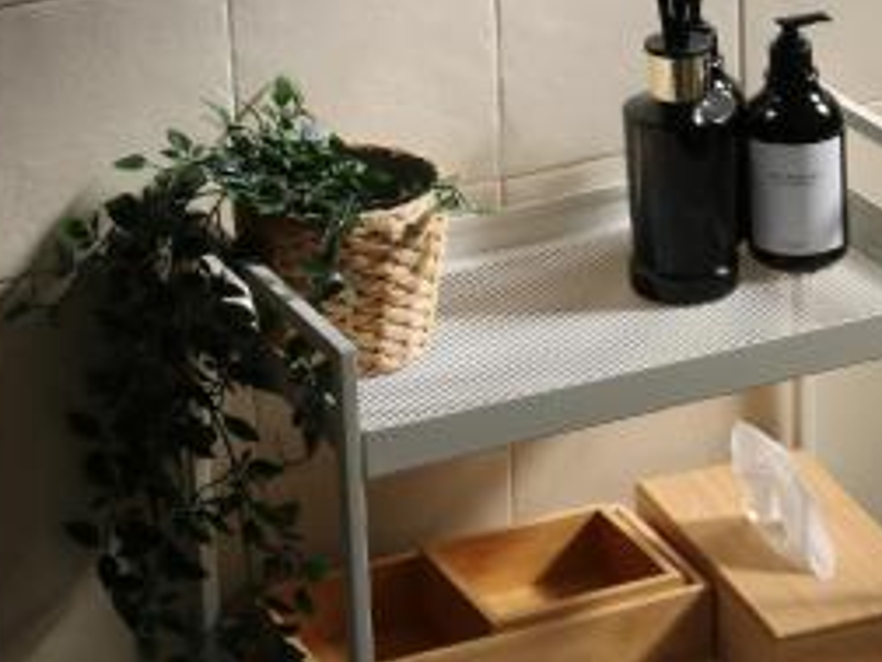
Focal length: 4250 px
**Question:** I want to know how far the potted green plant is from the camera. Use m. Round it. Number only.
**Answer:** 2.8

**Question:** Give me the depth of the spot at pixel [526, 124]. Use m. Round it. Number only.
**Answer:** 2.8

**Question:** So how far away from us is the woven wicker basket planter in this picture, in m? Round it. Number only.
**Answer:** 2.8

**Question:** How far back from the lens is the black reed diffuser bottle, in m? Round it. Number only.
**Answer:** 2.9

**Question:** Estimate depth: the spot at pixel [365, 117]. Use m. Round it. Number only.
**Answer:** 2.8

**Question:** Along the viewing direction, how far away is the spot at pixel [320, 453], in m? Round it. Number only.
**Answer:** 2.8

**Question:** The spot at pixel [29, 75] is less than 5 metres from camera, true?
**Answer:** yep

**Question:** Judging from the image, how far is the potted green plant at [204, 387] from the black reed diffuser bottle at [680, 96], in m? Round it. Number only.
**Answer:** 0.4

